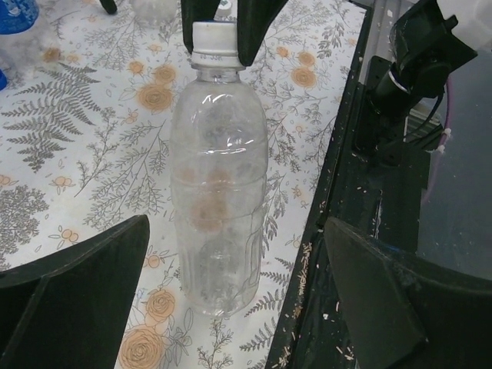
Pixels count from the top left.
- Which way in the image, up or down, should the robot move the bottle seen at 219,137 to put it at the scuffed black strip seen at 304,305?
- down
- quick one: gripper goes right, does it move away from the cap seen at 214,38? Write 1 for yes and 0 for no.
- 1
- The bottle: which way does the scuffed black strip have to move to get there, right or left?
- left
